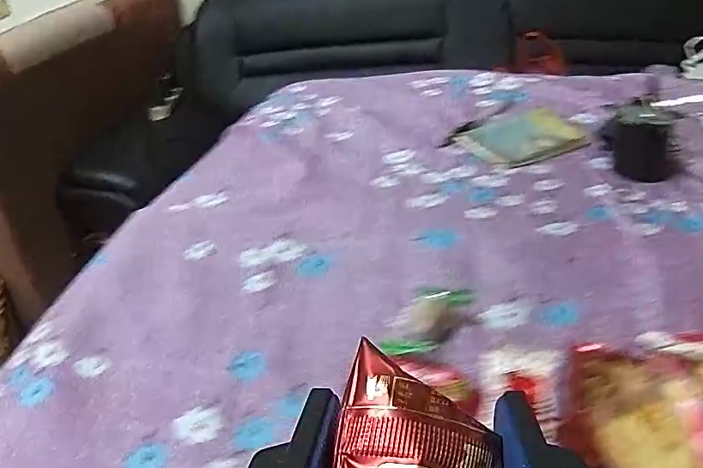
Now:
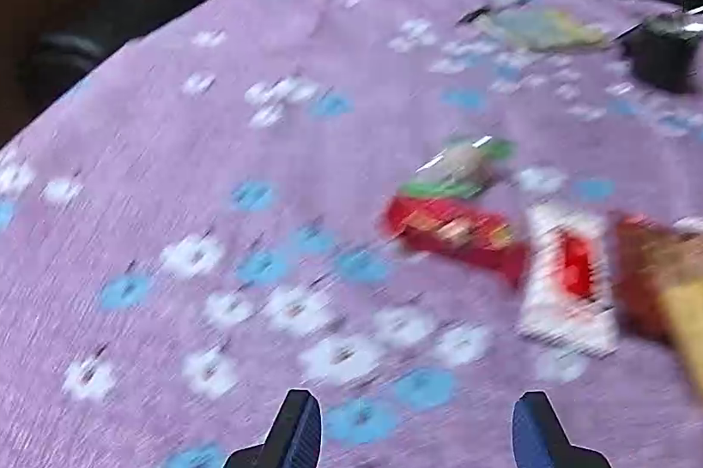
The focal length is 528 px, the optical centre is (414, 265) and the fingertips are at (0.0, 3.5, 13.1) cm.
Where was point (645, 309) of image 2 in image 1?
[583, 448]
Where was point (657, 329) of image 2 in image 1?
[597, 462]
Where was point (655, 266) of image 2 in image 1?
[593, 402]
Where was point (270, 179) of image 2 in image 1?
[262, 347]
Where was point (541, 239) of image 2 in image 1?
[493, 385]
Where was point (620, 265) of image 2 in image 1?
[569, 401]
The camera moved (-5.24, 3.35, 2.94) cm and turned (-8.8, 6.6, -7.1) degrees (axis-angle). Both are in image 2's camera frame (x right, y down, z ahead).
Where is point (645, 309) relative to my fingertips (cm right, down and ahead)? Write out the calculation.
In image 1: (583, 448)
Lens distortion: large, but it mostly cancels out here
Corrected for the turn = (583, 448) rotated by (8.8, -6.6, 7.1) degrees = (495, 372)
Parallax in x = 495 - 645 = -150 px
Pixels from centre = 495 - 414 = 81 px
Depth = (focal length * move right - pixels from centre * move ahead) / parallax = (528 * (-5.24) - 81 * 2.94) / (-150) = (-2766.72 - 238.14) / (-150) = -3004.86 / (-150) = 20.0 cm
Right of the camera: about 9.5 cm
Down from the camera: about 1.8 cm
From the fingertips = (right, down, depth) - fingertips = (9.5, 1.8, 20.0) - (0.0, 3.5, 13.1) = (9.5, -1.7, 6.9) cm
Would closing now pinch that exact spot? no
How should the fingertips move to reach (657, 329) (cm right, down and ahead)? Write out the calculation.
In image 1: (597, 462)
Lens distortion: large, but it mostly cancels out here
Corrected for the turn = (597, 462) rotated by (8.8, -6.6, 7.1) degrees = (506, 385)
Parallax in x = 506 - 657 = -151 px
Pixels from centre = 506 - 414 = 92 px
Depth = (focal length * move right - pixels from centre * move ahead) / parallax = (528 * (-5.24) - 92 * 2.94) / (-151) = (-2766.72 - 270.48) / (-151) = -3037.2 / (-151) = 20.1 cm
Right of the camera: about 10.0 cm
Down from the camera: about 2.7 cm
From the fingertips = (right, down, depth) - fingertips = (10.0, 2.7, 20.1) - (0.0, 3.5, 13.1) = (10.0, -0.8, 7.0) cm
Would closing now pinch that exact spot? no
